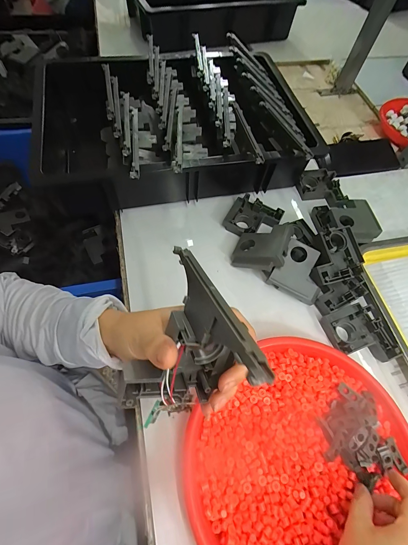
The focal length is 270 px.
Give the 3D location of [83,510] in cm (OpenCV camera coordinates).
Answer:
(-9.9, 19.4, 21.8)

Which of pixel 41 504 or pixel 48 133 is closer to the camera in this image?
pixel 41 504

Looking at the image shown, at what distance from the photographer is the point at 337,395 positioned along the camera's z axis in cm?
32.0

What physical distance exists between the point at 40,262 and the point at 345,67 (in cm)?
93.4

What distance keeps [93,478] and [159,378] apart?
0.500 ft

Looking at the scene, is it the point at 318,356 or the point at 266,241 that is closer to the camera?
the point at 318,356

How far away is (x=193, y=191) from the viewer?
0.452m

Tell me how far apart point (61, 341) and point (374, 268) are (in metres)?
0.458

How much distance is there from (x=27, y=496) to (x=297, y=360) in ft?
0.957

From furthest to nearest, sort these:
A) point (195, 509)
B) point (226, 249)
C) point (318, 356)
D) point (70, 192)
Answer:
point (70, 192) → point (226, 249) → point (318, 356) → point (195, 509)

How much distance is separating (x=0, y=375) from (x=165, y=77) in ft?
1.562

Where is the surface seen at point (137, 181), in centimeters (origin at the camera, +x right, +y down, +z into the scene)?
(-10.0, -13.8, 40.5)

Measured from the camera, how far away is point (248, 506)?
272 mm

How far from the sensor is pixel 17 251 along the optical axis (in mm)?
680

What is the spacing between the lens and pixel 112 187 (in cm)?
41.7

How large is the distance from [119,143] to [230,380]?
0.366m

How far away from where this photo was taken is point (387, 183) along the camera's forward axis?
0.542m

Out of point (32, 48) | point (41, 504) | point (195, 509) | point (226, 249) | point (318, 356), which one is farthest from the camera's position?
point (32, 48)

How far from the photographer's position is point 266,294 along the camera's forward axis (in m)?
0.405

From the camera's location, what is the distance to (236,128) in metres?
0.441

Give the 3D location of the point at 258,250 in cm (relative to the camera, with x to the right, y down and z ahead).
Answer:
(8.1, -3.3, 39.4)

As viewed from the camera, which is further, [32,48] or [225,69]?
[32,48]

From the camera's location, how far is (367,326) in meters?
0.385
